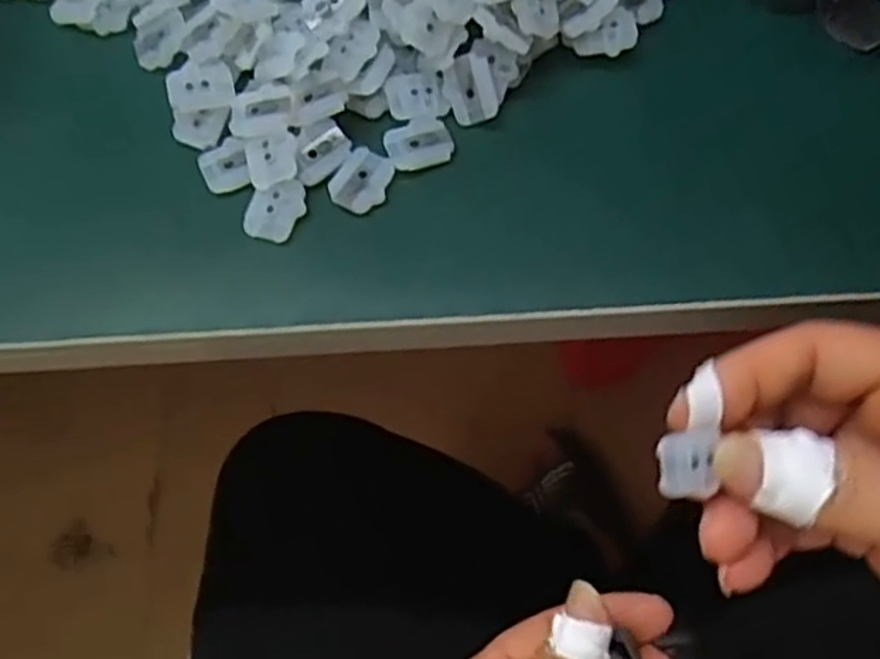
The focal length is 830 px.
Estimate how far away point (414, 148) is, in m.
0.276
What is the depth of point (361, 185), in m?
0.271
